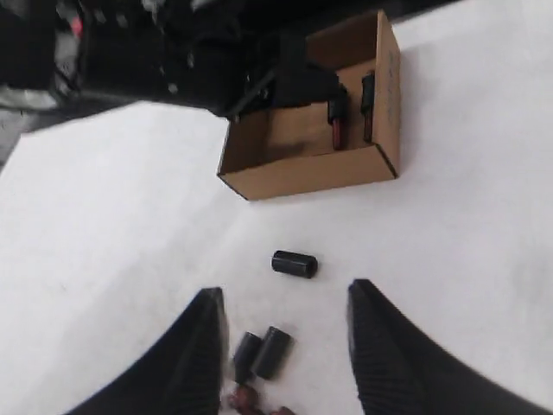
how far away is the cardboard box at pixel (302, 177) from the camera in this shot
0.353 metres

How far into the scene is the spot at pixel (535, 397), counting from the camera?
0.218 metres

How far back from the lens is the spot at pixel (378, 92)?
0.323 metres

please estimate depth for the spot at pixel (123, 239)
0.445 metres

Which sits further from the lens, the spot at pixel (528, 140) or the spot at pixel (29, 385)?
The spot at pixel (29, 385)

From the camera, how far is the spot at pixel (378, 181)?
0.334 metres

Need depth of the spot at pixel (55, 335) from the camera.
0.412 metres

